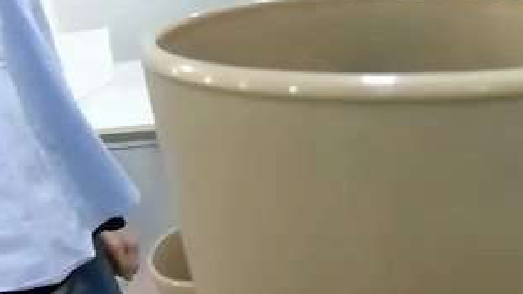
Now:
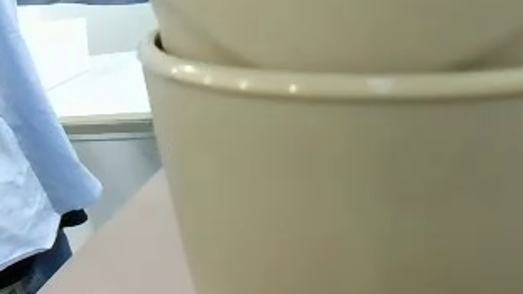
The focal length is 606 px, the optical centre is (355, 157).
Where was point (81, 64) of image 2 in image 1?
[106, 75]
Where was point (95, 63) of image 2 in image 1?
[119, 71]
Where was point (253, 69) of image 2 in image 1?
moved
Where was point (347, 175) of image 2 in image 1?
moved
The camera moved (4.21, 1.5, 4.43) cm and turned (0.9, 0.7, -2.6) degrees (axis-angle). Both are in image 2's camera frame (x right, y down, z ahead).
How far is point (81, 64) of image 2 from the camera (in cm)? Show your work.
Match in image 1: (106, 75)
Lens distortion: too large to triangulate
Depth ≈ 153.8 cm
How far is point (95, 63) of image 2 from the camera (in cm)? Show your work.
Match in image 1: (119, 71)
Lens distortion: too large to triangulate
Depth ≈ 168.8 cm
